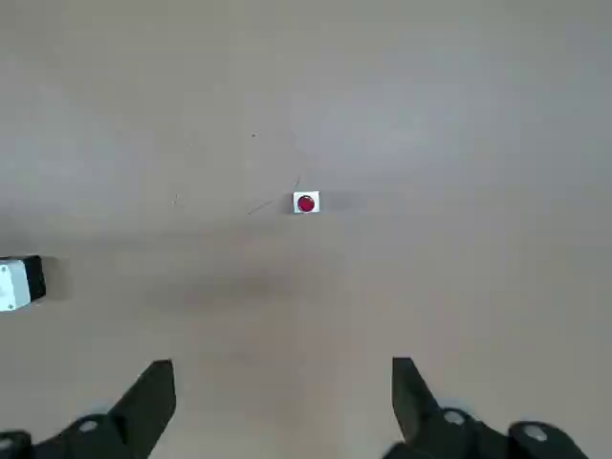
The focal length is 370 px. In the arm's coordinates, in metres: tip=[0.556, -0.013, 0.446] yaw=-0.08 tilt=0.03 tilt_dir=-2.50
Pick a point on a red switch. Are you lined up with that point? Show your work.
Red switch: at (305, 203)
Where the gripper would land: (309, 227)
Offset right in the image ≈ -0.003 m
Offset up in the image ≈ 0.043 m
Image right, in the arm's axes = (cos(yaw), sin(yaw)) = (cos(-0.08), sin(-0.08)) = (0.997, -0.080)
Image up, in the arm's axes = (-sin(yaw), cos(yaw)) = (0.080, 0.997)
Move = offset right · image right + offset up · image up = -0.003 · (0.997, -0.080) + 0.043 · (0.080, 0.997) = (0.000, 0.043) m
Target = tip + move = (0.556, -0.013) + (0.000, 0.043) = (0.556, 0.030) m
Distance to move = √(0.000² + 0.043²) = 0.043 m
Lined up (within 0.02 m)? 0.043 ≥ 0.02, so no
